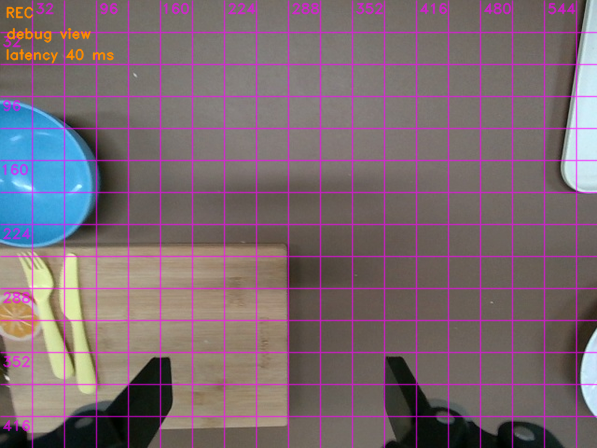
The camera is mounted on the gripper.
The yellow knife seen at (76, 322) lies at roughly 0.40 m from the camera.
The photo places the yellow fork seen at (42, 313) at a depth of 0.39 m.
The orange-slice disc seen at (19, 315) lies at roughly 0.40 m from the camera.
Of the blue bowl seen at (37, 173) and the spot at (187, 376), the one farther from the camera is the spot at (187, 376).
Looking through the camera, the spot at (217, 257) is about 0.40 m away.
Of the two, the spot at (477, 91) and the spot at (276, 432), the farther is the spot at (276, 432).
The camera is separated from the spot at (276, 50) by 0.36 m.
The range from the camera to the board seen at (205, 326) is 0.42 m.
